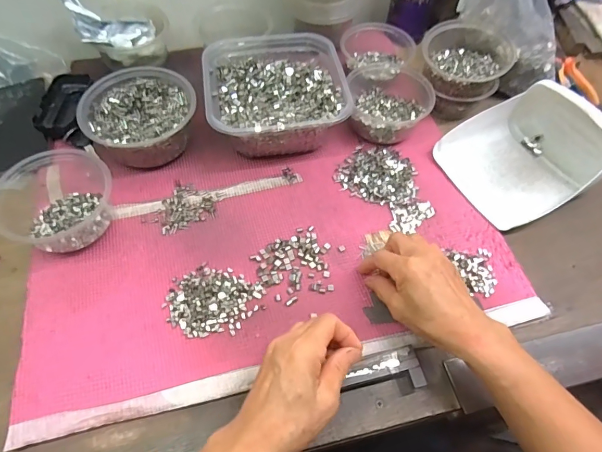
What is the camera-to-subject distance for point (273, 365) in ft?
1.015

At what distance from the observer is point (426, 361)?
15.98 inches

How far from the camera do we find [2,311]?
412 mm

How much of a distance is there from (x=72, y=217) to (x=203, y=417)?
262 millimetres

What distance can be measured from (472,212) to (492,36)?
0.834ft

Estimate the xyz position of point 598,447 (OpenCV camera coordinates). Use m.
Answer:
(0.220, 0.164, 0.299)

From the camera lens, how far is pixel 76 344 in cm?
39.0

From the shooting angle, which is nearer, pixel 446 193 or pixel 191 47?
pixel 446 193

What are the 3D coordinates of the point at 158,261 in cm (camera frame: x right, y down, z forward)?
(-15.7, 3.9, 44.3)

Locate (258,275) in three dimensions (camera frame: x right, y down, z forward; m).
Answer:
(-0.046, 0.053, 0.434)

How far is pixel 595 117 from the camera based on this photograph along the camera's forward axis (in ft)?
1.554

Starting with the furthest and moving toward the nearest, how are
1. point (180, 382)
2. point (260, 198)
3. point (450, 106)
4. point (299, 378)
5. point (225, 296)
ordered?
point (450, 106) → point (260, 198) → point (225, 296) → point (180, 382) → point (299, 378)

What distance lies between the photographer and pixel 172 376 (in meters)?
0.379

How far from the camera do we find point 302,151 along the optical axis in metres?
0.518

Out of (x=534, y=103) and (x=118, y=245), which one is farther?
(x=534, y=103)

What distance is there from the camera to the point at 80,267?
0.436 m

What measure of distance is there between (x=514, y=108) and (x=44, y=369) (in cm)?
63.4

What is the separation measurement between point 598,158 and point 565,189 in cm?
5.3

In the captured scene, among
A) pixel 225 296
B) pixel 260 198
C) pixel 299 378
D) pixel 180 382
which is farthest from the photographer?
pixel 260 198

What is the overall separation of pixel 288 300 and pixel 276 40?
0.359 metres

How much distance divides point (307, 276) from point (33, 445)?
28.8 cm

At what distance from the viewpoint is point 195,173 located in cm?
51.2
